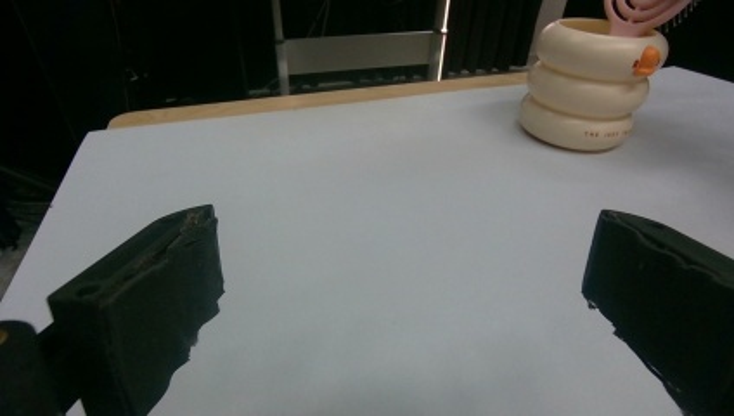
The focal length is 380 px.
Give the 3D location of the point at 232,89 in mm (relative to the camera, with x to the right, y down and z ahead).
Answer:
(-574, -510, 1602)

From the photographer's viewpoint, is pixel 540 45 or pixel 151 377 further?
pixel 540 45

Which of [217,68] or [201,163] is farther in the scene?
[217,68]

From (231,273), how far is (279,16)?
62.19 inches

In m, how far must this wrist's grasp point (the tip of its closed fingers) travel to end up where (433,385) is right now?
0.09

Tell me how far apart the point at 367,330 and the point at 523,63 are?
105.85 inches

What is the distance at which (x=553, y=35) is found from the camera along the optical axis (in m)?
0.32

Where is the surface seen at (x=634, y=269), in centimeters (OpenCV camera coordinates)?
(5.4, 1.2, 7.5)

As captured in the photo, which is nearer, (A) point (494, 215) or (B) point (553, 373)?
(B) point (553, 373)

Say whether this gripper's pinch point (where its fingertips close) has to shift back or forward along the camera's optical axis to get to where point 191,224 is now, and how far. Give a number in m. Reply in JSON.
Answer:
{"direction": "back", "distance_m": 0.036}

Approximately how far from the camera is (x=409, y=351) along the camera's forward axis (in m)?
0.18

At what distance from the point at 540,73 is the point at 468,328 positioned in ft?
0.85

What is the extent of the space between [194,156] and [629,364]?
1.090 feet

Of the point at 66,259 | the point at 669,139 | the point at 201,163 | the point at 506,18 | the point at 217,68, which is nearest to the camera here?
the point at 66,259

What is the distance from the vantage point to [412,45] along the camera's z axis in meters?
1.87

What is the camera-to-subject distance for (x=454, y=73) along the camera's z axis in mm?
2279

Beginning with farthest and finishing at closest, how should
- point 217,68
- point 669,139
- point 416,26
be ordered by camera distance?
point 416,26, point 217,68, point 669,139

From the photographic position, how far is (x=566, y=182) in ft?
1.00

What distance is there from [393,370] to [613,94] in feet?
0.95

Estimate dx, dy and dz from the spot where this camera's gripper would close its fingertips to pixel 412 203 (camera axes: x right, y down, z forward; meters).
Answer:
(0.024, -0.011, 0.162)

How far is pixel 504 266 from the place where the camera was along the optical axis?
227mm

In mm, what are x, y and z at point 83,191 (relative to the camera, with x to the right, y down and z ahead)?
(-212, -13, 280)

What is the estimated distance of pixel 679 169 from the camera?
32.8cm

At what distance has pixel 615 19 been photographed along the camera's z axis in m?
0.30

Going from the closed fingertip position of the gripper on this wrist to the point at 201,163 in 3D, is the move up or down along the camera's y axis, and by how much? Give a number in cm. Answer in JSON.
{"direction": "up", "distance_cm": 4.5}

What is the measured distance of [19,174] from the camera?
1074mm

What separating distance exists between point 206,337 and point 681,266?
0.614ft
